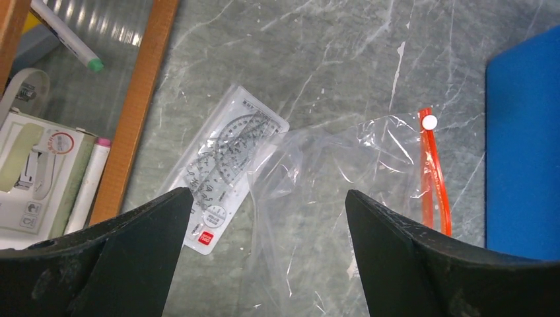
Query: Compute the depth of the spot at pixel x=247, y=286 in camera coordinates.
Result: approximately 32.4 cm
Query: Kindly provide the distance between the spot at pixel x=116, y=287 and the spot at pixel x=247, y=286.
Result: approximately 26.5 cm
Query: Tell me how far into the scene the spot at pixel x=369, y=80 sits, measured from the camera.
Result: approximately 37.1 cm
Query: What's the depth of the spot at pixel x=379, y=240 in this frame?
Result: approximately 10.0 cm
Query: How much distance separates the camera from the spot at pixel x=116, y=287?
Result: approximately 8.2 cm
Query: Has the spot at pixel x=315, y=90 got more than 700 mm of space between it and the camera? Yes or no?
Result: no
